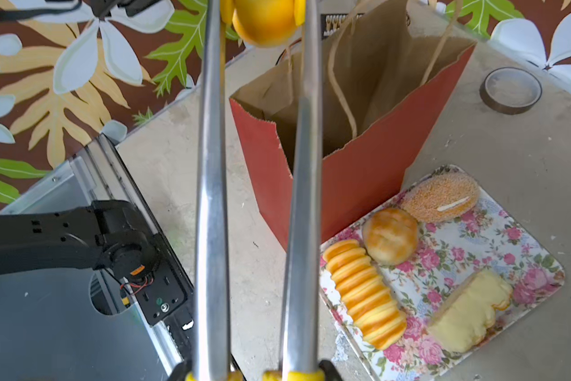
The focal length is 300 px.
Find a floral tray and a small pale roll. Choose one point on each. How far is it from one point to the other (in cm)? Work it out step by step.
Floral tray: pixel (480, 239), depth ~ 45.0 cm
Small pale roll: pixel (444, 196), depth ~ 43.5 cm
Difference in the image plane ~ 8.6 cm
Depth difference = 45.0 - 43.5 = 1.5 cm
Distance = sqrt(difference in the image plane**2 + depth difference**2) = sqrt(8.6**2 + 1.5**2) = 8.7 cm
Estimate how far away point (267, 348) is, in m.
0.446
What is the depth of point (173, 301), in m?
0.487
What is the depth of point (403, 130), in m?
0.329
